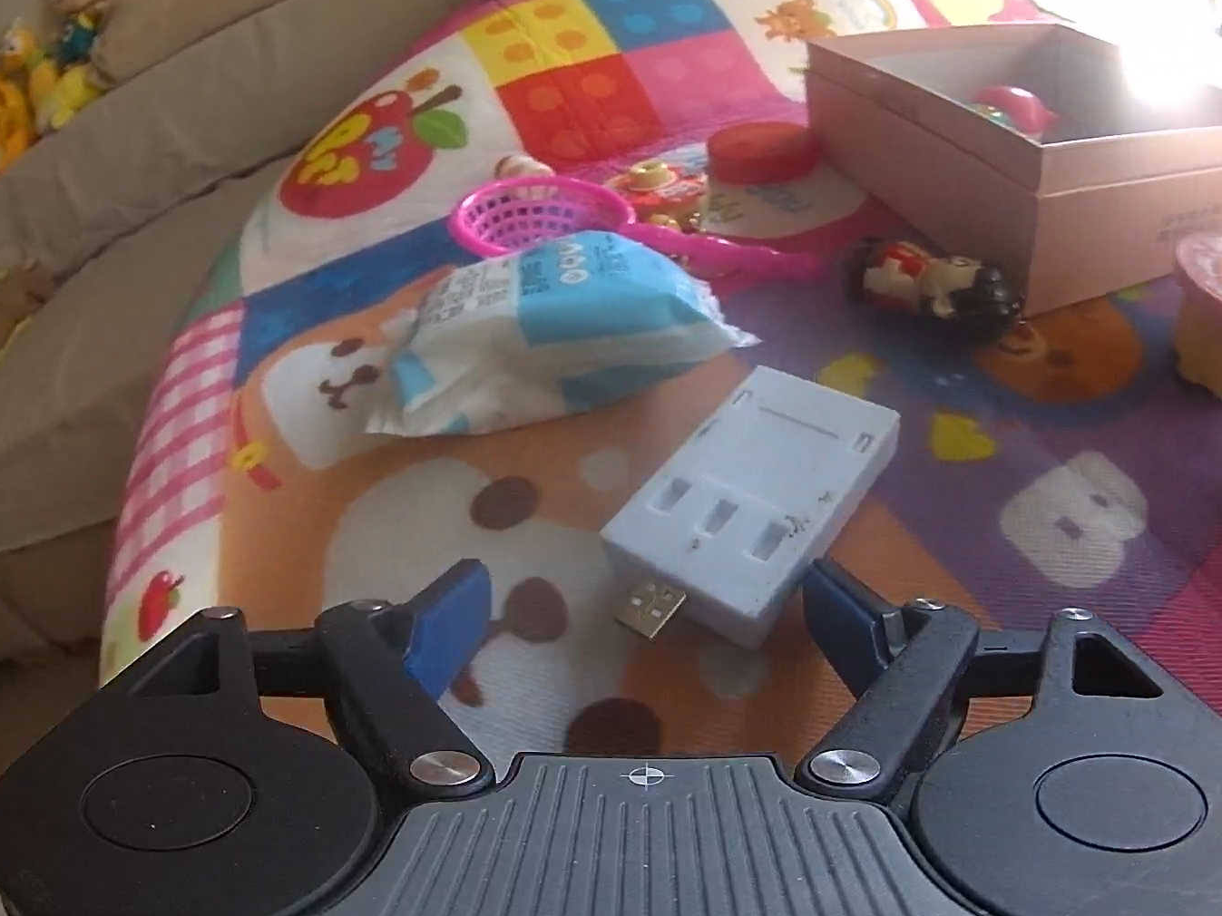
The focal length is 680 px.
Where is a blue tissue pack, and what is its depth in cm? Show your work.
Position in the image: (552, 335)
Edges: (385, 381), (704, 284)
Size in the image = √((704 - 385)² + (381 - 284)²) = 333 px
Physical size ≈ 10.8 cm
Depth = focal length × physical size / size in the image = 680 × 10.8 / 333 = 22.1 cm
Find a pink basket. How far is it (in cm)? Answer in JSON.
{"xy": [538, 217], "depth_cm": 32.3}
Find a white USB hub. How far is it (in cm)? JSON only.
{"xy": [756, 507], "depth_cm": 15.3}
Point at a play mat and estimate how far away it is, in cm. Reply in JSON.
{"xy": [1096, 498], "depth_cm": 16.4}
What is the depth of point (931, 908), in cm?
4.0
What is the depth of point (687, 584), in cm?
14.6
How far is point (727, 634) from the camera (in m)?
0.153
